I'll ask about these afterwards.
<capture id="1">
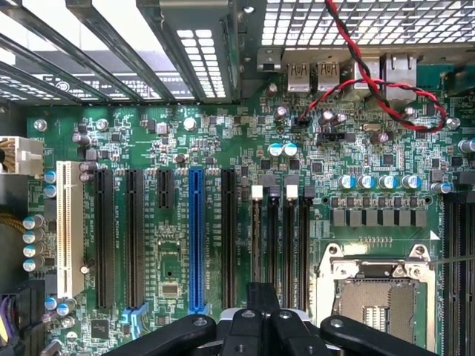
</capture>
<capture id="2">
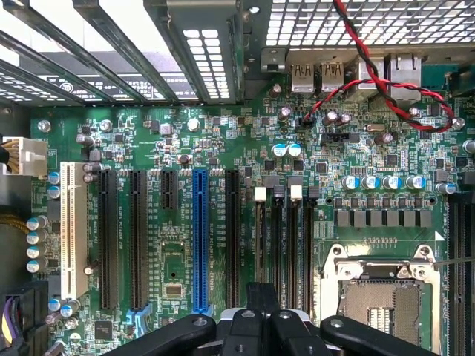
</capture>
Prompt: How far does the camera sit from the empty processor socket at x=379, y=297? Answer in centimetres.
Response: That's 18.8 centimetres.

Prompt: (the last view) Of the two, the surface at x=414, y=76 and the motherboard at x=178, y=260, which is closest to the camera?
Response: The surface at x=414, y=76 is the nearer one.

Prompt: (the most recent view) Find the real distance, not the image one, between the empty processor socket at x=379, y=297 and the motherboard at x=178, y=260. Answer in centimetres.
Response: Approximately 13.3 centimetres.

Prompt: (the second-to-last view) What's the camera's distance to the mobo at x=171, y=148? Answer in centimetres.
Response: It's 19.3 centimetres away.

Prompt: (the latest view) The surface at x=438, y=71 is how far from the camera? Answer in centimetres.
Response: The surface at x=438, y=71 sits about 17.7 centimetres away.

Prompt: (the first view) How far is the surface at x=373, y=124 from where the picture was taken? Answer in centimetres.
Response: 18.7 centimetres.

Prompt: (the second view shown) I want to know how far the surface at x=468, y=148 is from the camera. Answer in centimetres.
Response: About 18.6 centimetres from the camera.

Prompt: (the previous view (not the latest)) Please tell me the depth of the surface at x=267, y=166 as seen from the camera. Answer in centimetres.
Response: The camera is 19.1 centimetres from the surface at x=267, y=166.

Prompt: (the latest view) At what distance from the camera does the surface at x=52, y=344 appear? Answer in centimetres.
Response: 19.4 centimetres or so.

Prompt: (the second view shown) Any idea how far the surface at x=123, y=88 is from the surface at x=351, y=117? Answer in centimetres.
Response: That's roughly 14.1 centimetres.

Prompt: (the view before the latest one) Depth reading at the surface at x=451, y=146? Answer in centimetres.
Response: About 18.8 centimetres from the camera.

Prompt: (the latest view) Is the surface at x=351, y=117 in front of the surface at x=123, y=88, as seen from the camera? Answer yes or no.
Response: no

